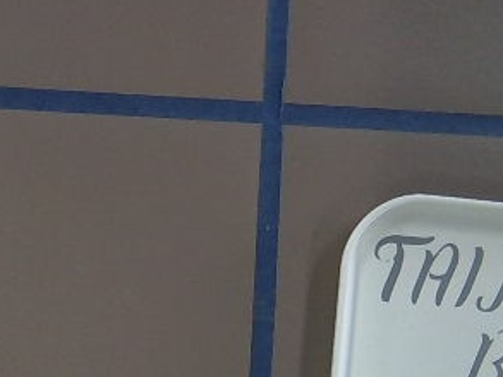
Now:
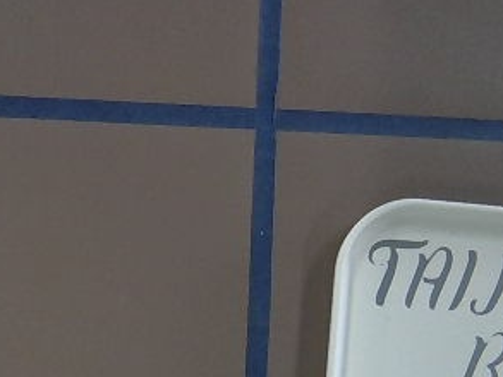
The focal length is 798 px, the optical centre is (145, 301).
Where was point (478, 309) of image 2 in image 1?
[484, 306]
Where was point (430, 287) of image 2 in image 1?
[436, 283]
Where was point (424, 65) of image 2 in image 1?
[432, 61]
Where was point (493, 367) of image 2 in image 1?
[499, 364]
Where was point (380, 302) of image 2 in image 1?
[386, 298]
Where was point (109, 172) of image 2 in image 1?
[114, 165]
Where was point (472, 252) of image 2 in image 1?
[479, 249]
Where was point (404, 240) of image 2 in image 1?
[410, 236]
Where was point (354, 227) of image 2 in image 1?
[360, 222]
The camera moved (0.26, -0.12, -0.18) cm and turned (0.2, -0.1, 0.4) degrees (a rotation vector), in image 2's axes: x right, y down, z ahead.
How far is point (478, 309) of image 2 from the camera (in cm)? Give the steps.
Same point in image 1: (484, 306)
Lens distortion: small
Without the rotation = (484, 306) rotated by (-0.2, 0.1, -0.4) degrees = (486, 306)
Parallax in x = 486 - 478 = 8 px, too small to triangulate
Estimated depth ≈ 36.5 cm
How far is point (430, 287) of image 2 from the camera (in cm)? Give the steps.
Same point in image 1: (436, 283)
Lens distortion: small
Without the rotation = (436, 283) rotated by (-0.2, 0.1, -0.4) degrees = (437, 284)
Parallax in x = 437 - 430 = 7 px, too small to triangulate
Estimated depth ≈ 36.4 cm
